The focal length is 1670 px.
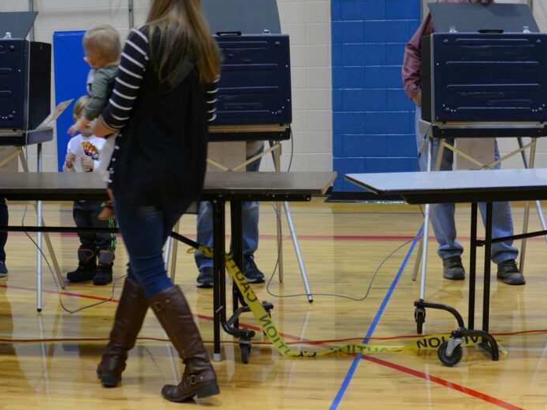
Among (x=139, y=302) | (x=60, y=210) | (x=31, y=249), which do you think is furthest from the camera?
(x=60, y=210)

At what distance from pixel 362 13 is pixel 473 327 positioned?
274 inches

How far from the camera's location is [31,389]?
503cm

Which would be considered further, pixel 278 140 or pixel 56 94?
pixel 56 94

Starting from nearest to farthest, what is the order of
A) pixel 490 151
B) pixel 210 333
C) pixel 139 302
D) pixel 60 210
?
pixel 139 302
pixel 210 333
pixel 490 151
pixel 60 210

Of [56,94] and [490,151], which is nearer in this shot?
[490,151]

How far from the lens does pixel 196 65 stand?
4542 mm

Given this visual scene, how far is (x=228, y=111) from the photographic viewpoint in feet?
22.8

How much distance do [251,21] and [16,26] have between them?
1.09 m

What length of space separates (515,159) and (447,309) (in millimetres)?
7274

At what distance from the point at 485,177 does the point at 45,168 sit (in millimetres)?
8825

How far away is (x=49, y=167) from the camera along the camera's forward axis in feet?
45.1

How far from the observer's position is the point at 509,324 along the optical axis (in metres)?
6.31

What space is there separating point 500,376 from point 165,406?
108cm

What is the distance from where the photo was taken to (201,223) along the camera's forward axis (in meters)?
7.59

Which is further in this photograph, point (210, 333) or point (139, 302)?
point (210, 333)

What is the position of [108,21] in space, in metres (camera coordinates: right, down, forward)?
(-1.33, -1.48, 13.44)

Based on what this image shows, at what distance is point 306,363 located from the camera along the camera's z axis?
547cm

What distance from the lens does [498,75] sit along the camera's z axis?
22.7 ft

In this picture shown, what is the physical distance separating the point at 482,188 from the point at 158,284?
0.97 m

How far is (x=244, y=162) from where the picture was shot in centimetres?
735

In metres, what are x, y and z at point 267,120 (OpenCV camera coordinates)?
(-0.02, -0.35, 6.97)

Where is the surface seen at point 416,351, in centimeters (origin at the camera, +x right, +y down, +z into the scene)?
(49, 50, 568)
